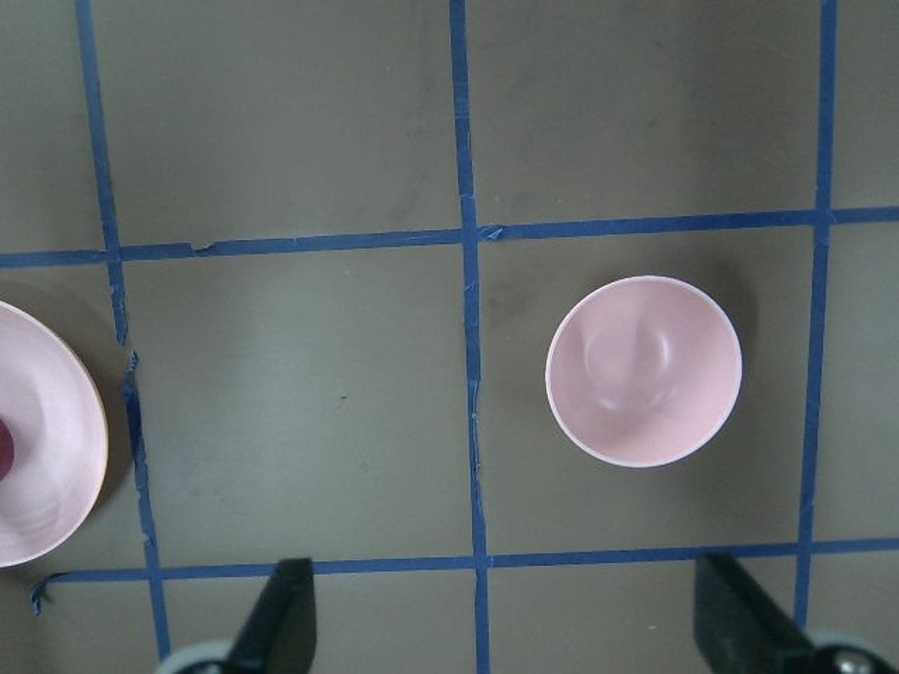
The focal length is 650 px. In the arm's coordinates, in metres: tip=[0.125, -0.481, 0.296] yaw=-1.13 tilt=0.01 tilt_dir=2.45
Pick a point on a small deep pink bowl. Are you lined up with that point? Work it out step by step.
Small deep pink bowl: at (644, 361)
Where the gripper would land: (477, 376)
Error right in the image ≈ 0.114 m
Error up in the image ≈ 0.008 m
Image right, in the arm's axes = (cos(yaw), sin(yaw)) = (cos(-1.13), sin(-1.13)) = (0.427, -0.904)
Image up, in the arm's axes = (-sin(yaw), cos(yaw)) = (0.904, 0.427)
Move = error right × image right + error up × image up = 0.114 × (0.427, -0.904) + 0.008 × (0.904, 0.427) = (0.056, -0.100) m
Target = tip + move = (0.125, -0.481) + (0.056, -0.100) = (0.181, -0.581) m
Distance to move = √(0.056² + (-0.100)²) = 0.115 m
Lined up (within 0.02 m)? 0.115 ≥ 0.02, so no
